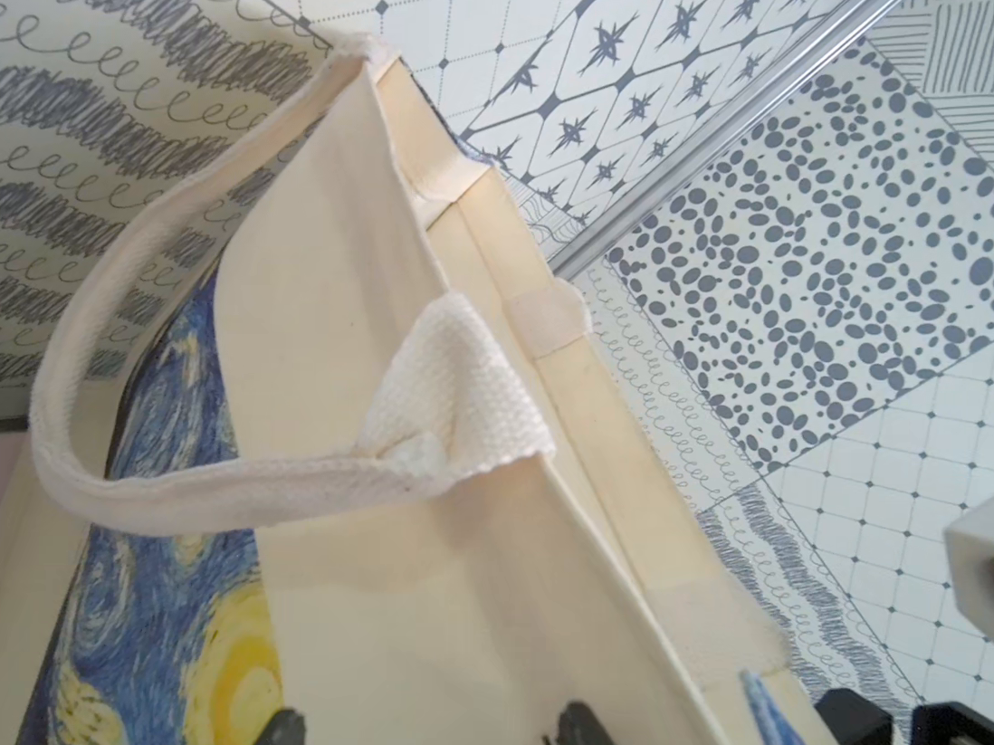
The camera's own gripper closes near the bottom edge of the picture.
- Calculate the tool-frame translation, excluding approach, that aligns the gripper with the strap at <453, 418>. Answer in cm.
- Right: 0.4 cm; up: 3.5 cm
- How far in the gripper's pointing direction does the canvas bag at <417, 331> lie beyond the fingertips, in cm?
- About 4.5 cm
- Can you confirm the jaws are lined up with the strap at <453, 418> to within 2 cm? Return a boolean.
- False
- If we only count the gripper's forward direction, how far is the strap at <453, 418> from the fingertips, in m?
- About 0.035 m
